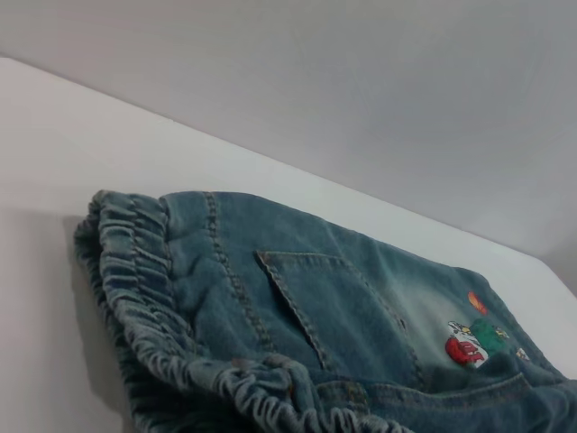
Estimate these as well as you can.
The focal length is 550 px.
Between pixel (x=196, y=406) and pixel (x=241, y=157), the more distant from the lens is pixel (x=241, y=157).
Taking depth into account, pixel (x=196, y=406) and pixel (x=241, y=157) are 12.6 inches apart.
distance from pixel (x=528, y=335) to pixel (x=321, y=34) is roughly 17.4 inches
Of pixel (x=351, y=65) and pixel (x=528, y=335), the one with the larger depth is pixel (x=528, y=335).
